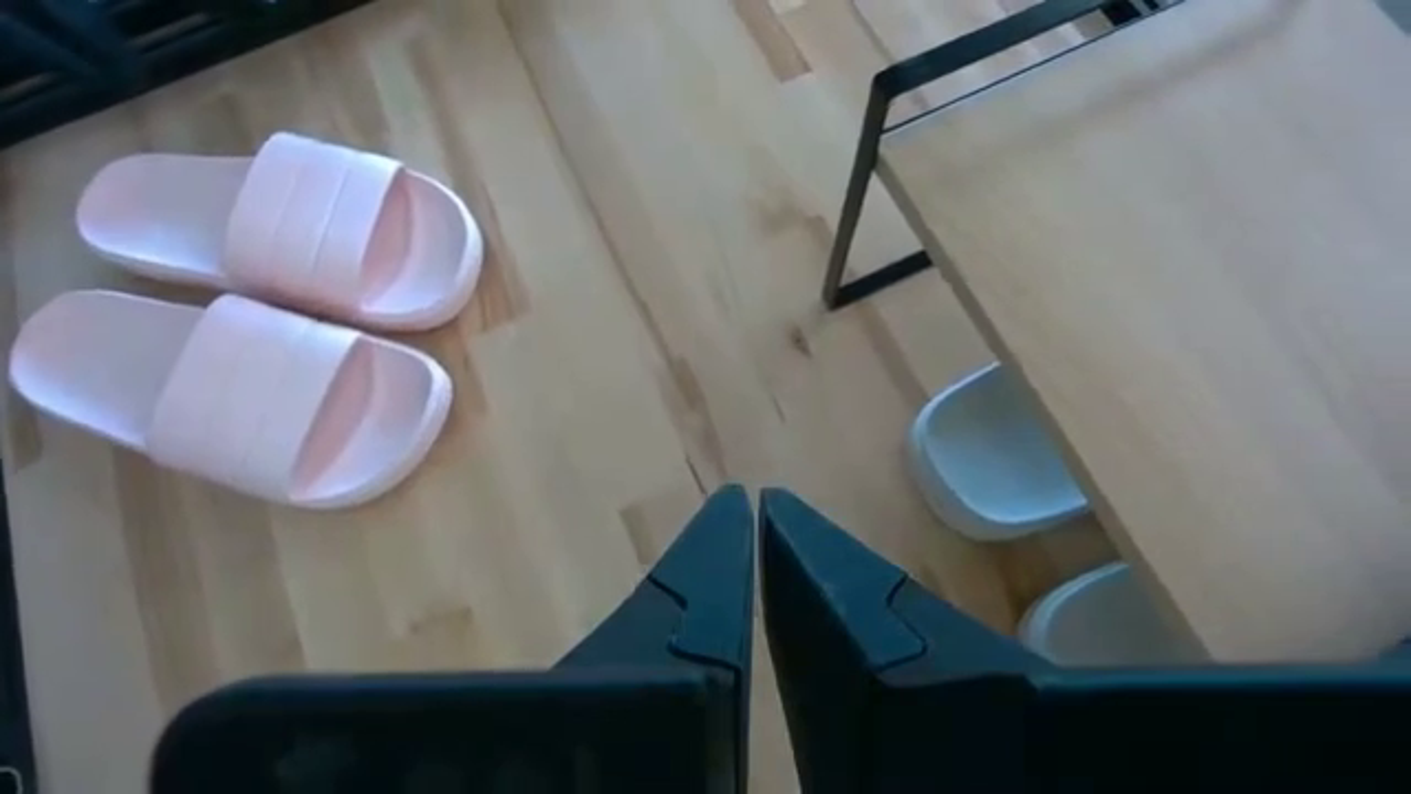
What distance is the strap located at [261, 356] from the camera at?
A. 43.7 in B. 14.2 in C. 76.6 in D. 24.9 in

B. 14.2 in

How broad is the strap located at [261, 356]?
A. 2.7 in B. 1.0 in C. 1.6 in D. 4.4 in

A. 2.7 in

